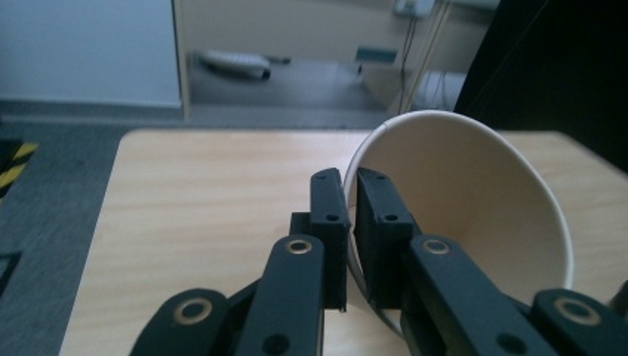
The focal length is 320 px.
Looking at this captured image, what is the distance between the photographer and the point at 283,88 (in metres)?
1.970

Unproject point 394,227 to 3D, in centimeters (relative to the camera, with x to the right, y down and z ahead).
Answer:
(1.9, 1.2, 7.8)

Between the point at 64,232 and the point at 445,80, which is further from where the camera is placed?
the point at 445,80

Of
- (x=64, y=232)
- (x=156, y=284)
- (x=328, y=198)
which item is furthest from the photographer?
(x=64, y=232)

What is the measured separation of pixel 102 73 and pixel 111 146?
30.2cm

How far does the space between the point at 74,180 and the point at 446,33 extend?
1748 mm

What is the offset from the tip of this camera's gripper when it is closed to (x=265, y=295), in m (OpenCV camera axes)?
(-0.018, 0.014, -0.056)

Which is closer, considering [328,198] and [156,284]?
[328,198]

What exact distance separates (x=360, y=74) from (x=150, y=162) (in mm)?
2164

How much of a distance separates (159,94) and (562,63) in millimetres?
1778

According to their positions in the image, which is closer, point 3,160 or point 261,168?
point 261,168

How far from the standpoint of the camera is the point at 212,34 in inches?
53.13

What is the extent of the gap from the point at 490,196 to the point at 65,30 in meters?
1.559

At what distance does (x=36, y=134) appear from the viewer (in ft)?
4.314

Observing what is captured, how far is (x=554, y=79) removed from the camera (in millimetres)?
1414

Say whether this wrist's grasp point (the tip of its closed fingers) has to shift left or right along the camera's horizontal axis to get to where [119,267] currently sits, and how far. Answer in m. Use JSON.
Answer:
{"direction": "left", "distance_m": 0.174}

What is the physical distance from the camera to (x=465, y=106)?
1586mm

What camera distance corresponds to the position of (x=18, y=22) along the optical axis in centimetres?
115.4

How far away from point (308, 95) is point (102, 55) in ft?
3.490

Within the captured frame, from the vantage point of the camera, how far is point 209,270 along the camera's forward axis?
0.927ft

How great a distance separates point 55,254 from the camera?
0.944 metres

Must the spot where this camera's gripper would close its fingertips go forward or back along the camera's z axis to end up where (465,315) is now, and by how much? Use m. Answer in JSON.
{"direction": "back", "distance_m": 0.061}

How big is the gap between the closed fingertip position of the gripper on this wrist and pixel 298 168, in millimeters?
305

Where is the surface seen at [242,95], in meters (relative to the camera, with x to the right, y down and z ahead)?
(-0.407, -0.464, 1.808)

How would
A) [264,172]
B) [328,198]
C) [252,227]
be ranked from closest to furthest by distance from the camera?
[328,198] → [252,227] → [264,172]

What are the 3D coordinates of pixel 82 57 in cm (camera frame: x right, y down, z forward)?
(-92.5, -48.1, 126.8)

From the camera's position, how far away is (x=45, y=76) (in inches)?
50.58
